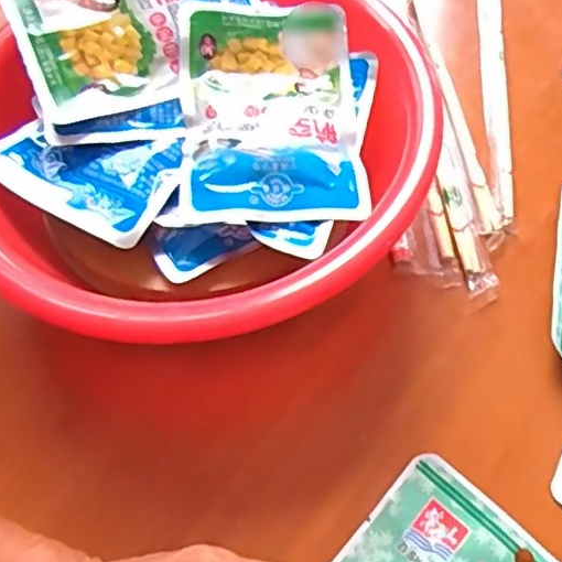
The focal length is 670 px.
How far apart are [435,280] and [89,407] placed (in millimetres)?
177

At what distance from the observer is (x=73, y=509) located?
11.90 inches

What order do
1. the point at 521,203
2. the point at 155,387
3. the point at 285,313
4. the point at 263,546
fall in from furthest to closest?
the point at 521,203 → the point at 155,387 → the point at 263,546 → the point at 285,313

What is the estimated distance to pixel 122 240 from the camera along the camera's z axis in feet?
1.010

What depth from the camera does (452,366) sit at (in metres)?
0.322

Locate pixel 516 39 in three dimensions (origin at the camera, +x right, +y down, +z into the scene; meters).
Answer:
(0.155, -0.159, 0.419)

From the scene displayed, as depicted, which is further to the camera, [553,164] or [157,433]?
[553,164]

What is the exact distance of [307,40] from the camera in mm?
346

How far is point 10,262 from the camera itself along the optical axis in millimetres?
278

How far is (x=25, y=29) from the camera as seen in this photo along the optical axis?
0.321 metres

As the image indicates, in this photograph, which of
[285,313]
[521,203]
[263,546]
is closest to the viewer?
[285,313]

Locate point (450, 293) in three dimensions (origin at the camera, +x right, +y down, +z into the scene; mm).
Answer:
(86, 6, 337)

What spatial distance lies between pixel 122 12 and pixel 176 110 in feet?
0.204

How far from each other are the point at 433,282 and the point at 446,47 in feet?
0.562

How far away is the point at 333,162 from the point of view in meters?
0.316

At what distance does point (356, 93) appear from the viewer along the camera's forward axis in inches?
13.42

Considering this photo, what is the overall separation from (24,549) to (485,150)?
291mm

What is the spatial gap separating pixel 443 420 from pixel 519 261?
0.094 metres

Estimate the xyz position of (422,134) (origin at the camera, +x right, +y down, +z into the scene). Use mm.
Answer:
(65, -67, 298)

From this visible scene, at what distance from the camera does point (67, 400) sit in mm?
323

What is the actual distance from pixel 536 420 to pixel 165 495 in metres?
0.167

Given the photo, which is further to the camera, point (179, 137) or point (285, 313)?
point (179, 137)

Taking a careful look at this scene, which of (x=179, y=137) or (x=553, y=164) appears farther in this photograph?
(x=553, y=164)
